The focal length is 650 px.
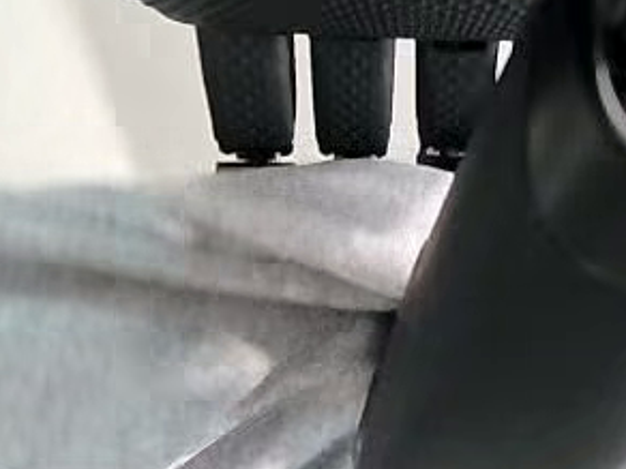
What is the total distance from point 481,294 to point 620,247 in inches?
0.63

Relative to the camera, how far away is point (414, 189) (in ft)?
0.360

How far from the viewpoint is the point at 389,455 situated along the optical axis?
8.9cm

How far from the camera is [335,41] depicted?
0.372 ft

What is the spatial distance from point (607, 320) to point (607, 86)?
0.071 ft

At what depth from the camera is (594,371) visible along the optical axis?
0.061 m

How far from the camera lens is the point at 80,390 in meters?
0.116

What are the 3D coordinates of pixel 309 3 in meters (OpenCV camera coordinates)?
(0.000, -0.026, 0.075)

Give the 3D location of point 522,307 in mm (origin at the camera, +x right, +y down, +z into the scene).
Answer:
(20, 7, 60)

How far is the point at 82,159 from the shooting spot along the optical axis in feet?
1.755

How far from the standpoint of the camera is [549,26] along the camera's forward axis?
0.167 feet

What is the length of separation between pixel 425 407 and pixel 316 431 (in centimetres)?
2.8

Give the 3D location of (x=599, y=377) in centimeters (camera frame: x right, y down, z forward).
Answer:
(2.9, 1.5, 6.2)

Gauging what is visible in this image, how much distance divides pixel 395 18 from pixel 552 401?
50 mm

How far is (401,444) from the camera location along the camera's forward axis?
0.281 ft

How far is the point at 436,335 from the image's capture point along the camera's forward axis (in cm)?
7.2
